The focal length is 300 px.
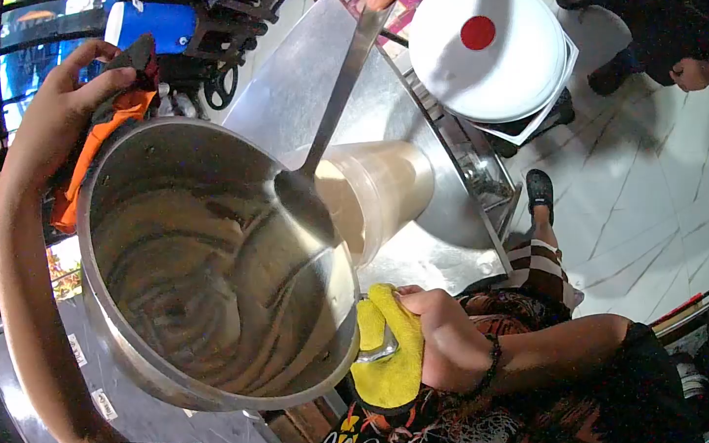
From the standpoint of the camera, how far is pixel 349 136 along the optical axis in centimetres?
54.9

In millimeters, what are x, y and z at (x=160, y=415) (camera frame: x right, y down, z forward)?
(-732, 717, 770)

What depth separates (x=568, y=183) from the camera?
0.953 m

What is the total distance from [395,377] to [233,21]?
2.134 metres

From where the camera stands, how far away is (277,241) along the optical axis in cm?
38.4

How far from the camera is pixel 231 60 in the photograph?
1754mm

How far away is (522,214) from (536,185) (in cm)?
13.8

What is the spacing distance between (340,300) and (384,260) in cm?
29.8

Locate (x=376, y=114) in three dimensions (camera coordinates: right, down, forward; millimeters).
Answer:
(38, -188, 506)

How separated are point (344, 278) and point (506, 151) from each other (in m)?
1.020

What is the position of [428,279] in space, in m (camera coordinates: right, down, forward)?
(0.139, 0.109, 0.545)

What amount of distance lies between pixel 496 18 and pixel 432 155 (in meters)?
0.256

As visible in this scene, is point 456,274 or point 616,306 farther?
point 616,306

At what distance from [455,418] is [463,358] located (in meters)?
0.058

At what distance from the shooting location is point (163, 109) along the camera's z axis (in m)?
1.750

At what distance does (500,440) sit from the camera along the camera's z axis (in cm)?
16.3

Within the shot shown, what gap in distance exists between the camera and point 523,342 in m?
0.203

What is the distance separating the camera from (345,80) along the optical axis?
21.3cm

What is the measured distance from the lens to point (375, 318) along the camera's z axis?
25.7cm
